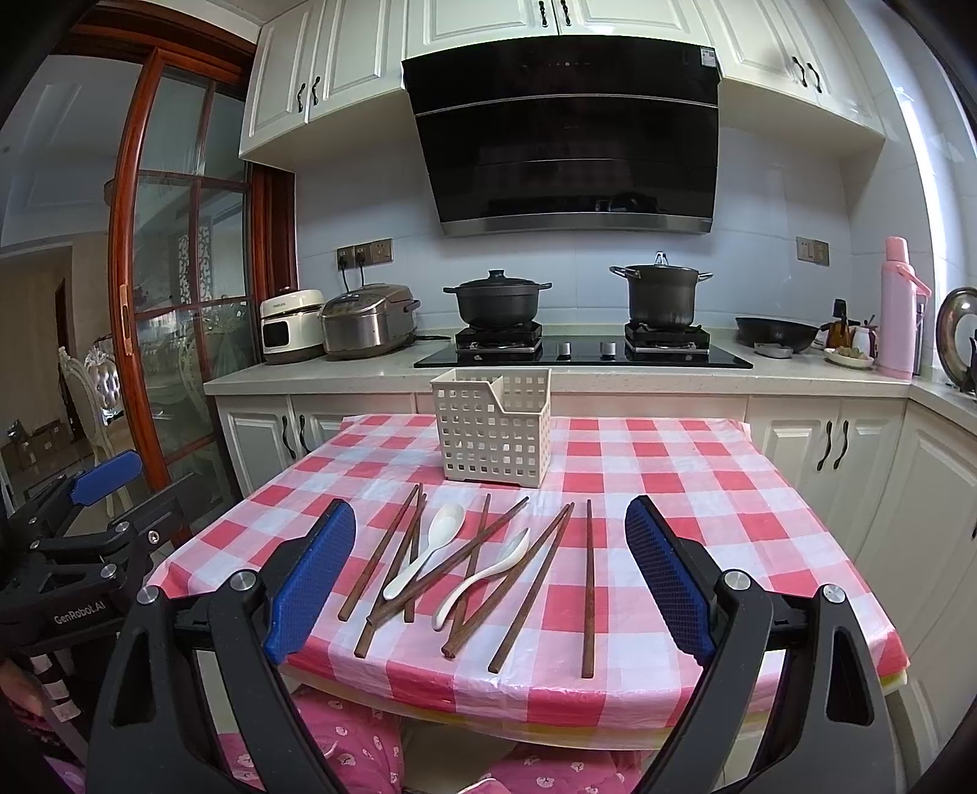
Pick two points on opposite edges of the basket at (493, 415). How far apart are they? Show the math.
Actual size ≈ 16.2 cm
Edge pixels: (490, 369), (490, 481)
Apparent size = 481 − 369 = 112 px
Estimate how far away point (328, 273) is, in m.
1.418
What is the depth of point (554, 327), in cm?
128.5
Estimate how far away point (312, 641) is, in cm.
25.5
